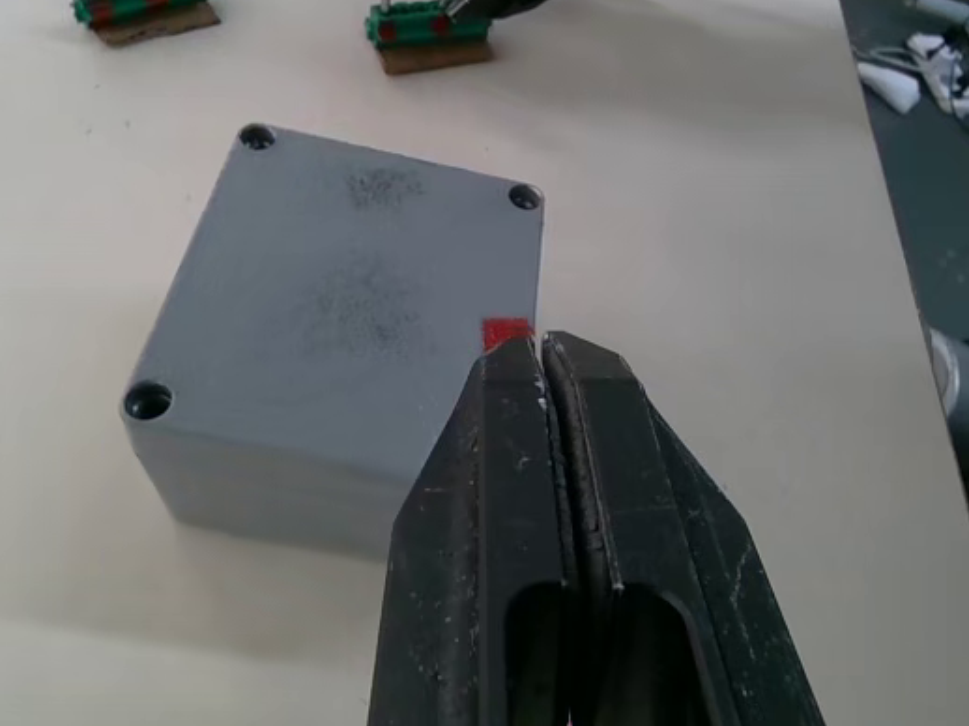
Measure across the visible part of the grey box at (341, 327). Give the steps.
Actual span ≈ 8.6 cm
Opposite edges: (251, 536), (414, 160)
Span in pixels = √((414 - 251)² + (536 - 160)²) = 410 px
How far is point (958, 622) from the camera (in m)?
0.19
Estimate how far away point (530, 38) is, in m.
0.28
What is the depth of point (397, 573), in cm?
6.1
